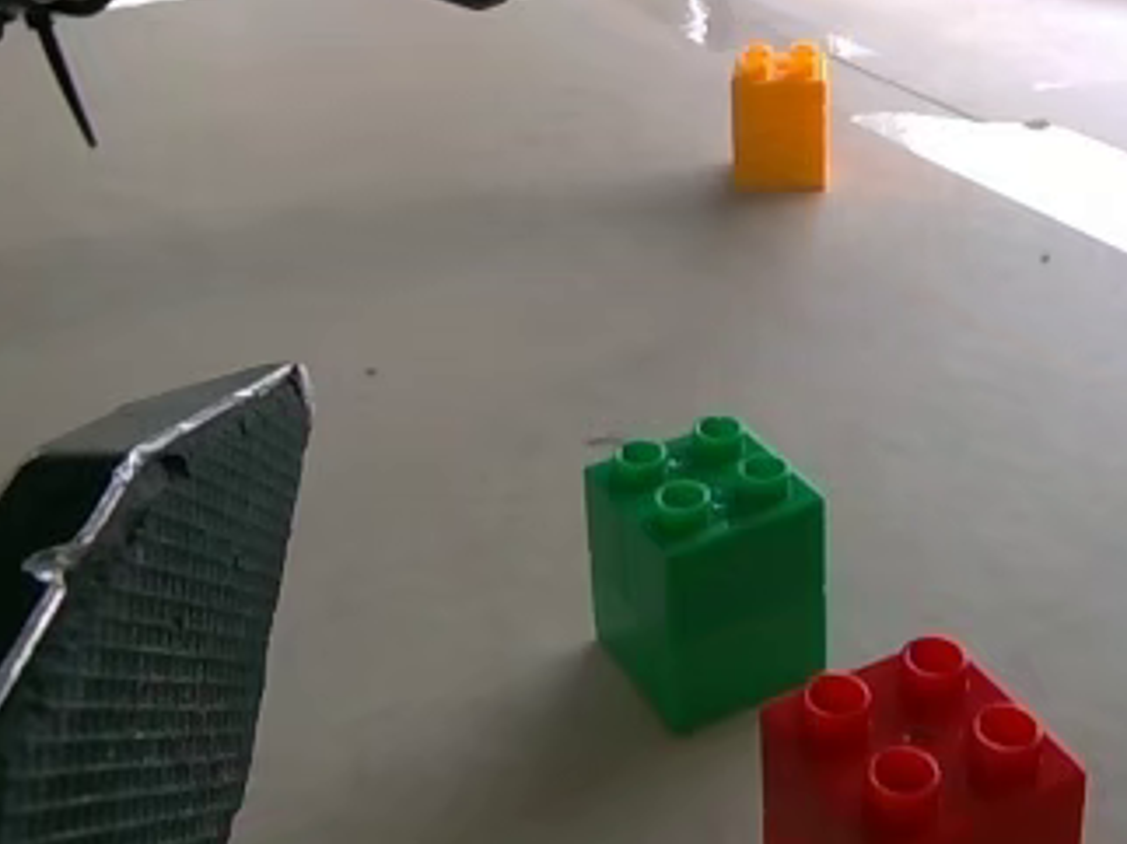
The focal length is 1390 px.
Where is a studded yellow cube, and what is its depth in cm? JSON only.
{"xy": [782, 110], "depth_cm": 44.3}
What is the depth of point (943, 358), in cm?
34.3
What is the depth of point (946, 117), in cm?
51.0
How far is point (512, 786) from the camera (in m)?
0.23
